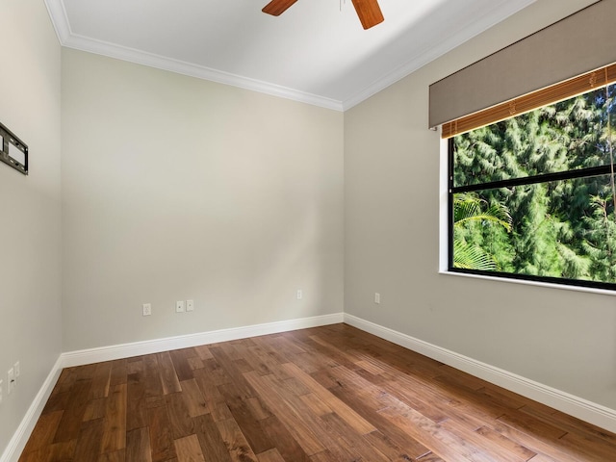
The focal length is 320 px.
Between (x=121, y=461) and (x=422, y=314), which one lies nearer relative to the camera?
(x=121, y=461)

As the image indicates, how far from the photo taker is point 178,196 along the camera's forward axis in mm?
3186

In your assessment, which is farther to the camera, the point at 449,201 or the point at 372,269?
the point at 372,269

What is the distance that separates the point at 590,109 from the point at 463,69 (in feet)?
3.14

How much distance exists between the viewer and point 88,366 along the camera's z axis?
2777 millimetres

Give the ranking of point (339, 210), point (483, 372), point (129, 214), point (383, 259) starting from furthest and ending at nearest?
point (339, 210) → point (383, 259) → point (129, 214) → point (483, 372)

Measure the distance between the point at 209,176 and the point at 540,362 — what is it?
319cm

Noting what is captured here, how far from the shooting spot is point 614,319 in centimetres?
185

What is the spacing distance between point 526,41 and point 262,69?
89.6 inches

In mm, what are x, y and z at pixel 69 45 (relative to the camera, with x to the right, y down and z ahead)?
(-2028, -1577, 2740)

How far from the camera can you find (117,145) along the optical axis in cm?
293

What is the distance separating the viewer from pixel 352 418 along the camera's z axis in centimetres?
201

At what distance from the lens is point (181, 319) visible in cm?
320

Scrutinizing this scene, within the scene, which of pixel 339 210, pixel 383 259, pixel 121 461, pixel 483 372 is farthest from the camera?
pixel 339 210

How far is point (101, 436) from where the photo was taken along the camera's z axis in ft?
6.03

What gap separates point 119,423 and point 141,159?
7.12 feet

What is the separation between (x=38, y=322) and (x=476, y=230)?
10.8 ft

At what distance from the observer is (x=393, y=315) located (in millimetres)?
3373

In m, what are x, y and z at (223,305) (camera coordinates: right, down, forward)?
(-0.89, 0.79, 3.40)

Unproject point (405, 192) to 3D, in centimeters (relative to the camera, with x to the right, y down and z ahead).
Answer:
(98, -39, 322)

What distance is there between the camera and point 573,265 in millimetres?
2119

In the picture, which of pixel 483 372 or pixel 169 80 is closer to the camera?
pixel 483 372

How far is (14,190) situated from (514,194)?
3200mm
